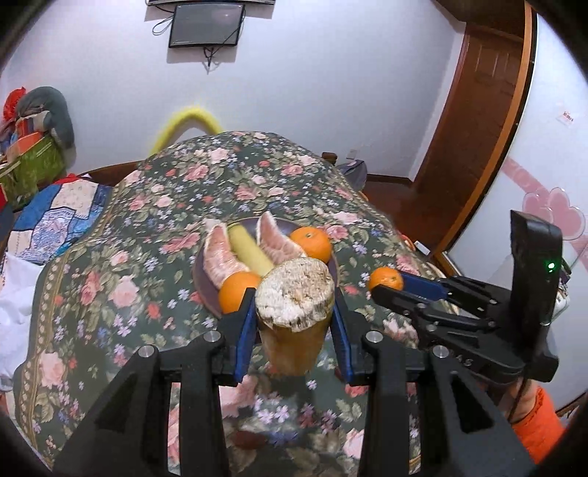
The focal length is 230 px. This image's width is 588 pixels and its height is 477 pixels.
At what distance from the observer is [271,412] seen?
16.5 centimetres

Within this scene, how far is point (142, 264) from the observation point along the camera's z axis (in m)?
0.26

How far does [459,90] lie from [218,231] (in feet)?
7.67

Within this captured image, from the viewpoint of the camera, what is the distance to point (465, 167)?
1506mm

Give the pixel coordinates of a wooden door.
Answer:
(478, 121)

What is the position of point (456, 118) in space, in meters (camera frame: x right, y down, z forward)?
(1.484, -1.086, 1.461)

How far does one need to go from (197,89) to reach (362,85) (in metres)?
1.15

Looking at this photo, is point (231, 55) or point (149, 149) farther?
point (149, 149)

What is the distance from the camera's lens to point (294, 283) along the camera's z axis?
11.3 cm

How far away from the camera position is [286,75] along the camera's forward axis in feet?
3.85

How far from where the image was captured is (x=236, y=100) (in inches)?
47.11

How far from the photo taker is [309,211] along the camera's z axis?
1.450 ft

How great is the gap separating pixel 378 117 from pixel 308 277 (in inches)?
75.72

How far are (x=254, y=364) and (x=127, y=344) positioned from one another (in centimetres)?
14.4

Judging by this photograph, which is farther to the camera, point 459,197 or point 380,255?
point 459,197

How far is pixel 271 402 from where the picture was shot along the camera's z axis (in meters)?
0.17

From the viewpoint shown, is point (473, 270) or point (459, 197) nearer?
point (473, 270)

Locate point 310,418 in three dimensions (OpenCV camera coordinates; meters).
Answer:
(0.015, 0.174, 0.163)
